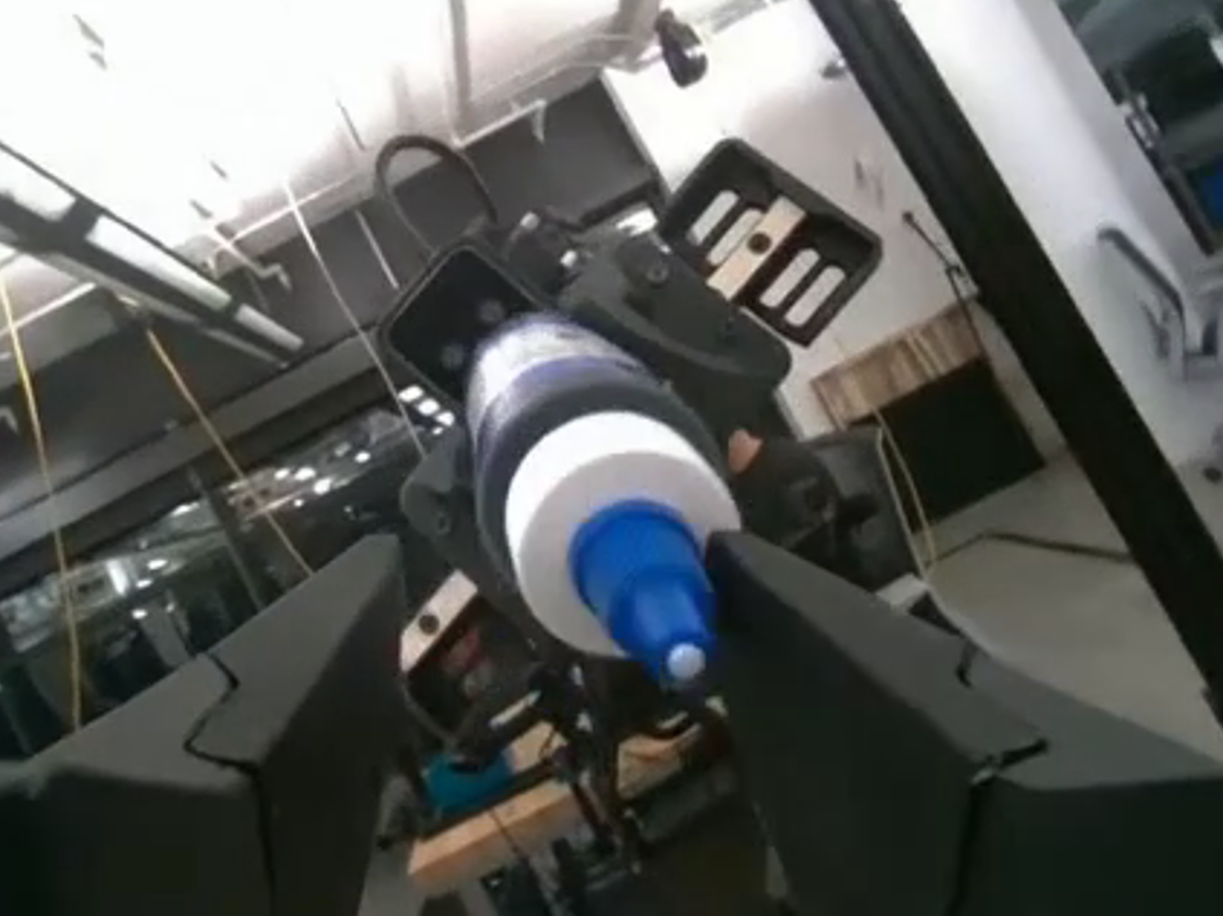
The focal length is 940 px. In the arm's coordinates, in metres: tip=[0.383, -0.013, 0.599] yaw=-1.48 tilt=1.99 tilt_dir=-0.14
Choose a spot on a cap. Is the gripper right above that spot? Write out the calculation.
Cap: at (649, 585)
Where the gripper would land: (566, 568)
Gap right in the picture ≈ 0.006 m
Gap up in the picture ≈ -0.015 m
Picture right, in the arm's axes = (cos(yaw), sin(yaw)) = (cos(-1.48), sin(-1.48)) = (0.091, -0.996)
Picture up, in the arm's axes = (-sin(yaw), cos(yaw)) = (0.996, 0.091)
Move = gap right · picture right + gap up · picture up = 0.006 · (0.091, -0.996) + (-0.015) · (0.996, 0.091) = (-0.014, -0.007) m
Target = tip + move = (0.383, -0.013) + (-0.014, -0.007) = (0.369, -0.020) m
Length of the move = √((-0.014)² + (-0.007)²) = 0.016 m
Lined up (within 0.02 m)? 0.016 < 0.02, so yes
